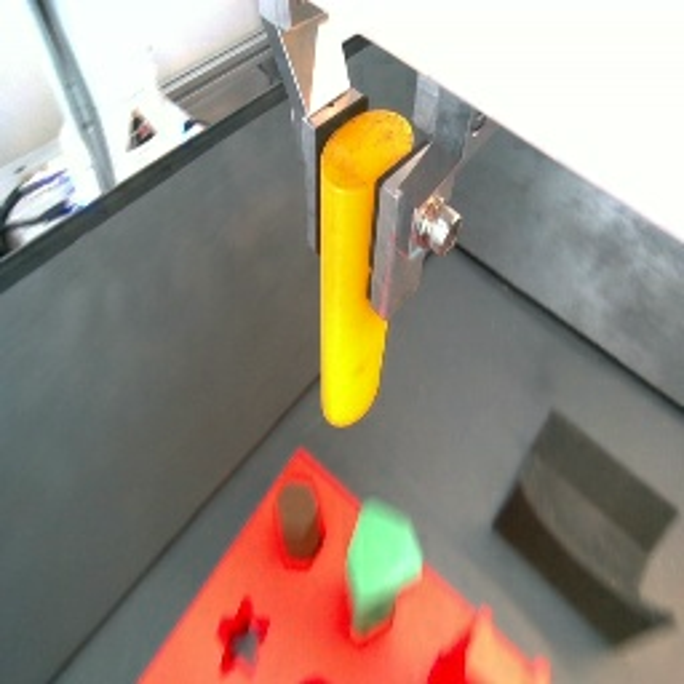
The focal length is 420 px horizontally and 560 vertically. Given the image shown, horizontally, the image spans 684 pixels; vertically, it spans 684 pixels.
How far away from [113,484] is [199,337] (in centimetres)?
11.9

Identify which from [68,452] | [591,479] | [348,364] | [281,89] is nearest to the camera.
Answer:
[348,364]

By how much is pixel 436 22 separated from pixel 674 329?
52.1 centimetres

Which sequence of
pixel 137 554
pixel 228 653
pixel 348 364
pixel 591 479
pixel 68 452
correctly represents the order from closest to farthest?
pixel 348 364 < pixel 228 653 < pixel 68 452 < pixel 137 554 < pixel 591 479

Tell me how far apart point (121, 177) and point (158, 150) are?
0.054 m

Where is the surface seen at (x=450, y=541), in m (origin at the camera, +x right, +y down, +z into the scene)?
(0.109, 0.137, 0.390)

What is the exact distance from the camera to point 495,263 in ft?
1.784

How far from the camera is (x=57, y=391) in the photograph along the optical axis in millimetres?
329

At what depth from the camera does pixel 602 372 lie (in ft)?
1.575

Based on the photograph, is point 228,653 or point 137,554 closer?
point 228,653

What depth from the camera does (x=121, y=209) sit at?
1.165 ft

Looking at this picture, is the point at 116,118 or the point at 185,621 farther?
the point at 116,118

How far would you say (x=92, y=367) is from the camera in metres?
0.342

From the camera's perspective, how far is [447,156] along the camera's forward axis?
10.6 centimetres

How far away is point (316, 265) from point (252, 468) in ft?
0.580

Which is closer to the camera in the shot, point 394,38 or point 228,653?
point 394,38

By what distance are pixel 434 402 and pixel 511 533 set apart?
0.127m

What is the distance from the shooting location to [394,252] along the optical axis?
0.382 feet

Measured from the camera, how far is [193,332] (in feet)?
1.280

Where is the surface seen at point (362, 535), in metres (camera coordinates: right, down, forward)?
(0.016, 0.083, 0.241)

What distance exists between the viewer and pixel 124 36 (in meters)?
0.448

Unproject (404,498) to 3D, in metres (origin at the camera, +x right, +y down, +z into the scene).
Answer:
(0.069, 0.112, 0.409)

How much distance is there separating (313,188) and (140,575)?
13.59 inches
